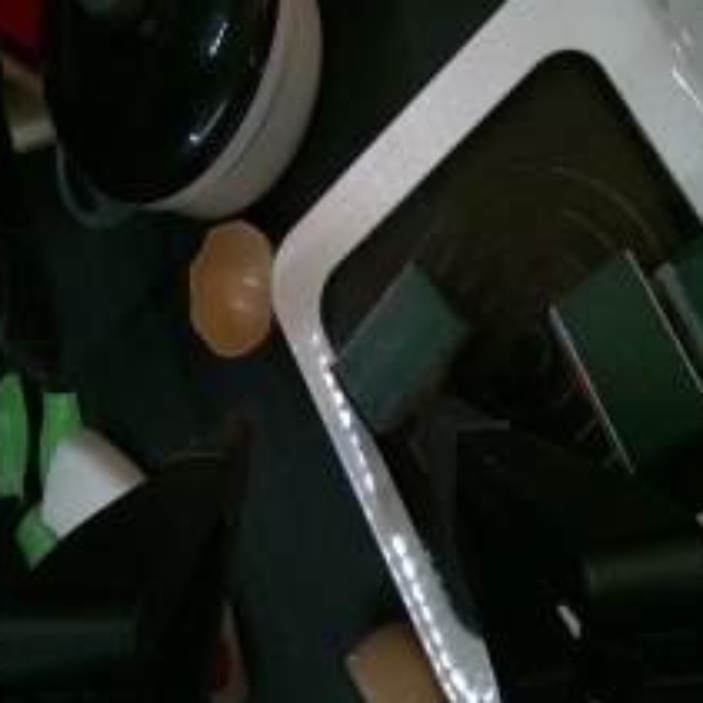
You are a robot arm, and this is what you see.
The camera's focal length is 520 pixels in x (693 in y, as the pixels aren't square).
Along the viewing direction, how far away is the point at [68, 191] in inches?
9.0 inches
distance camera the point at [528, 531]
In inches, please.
3.6 inches
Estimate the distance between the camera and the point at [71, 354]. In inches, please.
11.4 inches
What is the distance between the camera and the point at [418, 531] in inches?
7.5 inches
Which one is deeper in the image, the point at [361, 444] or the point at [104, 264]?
the point at [104, 264]
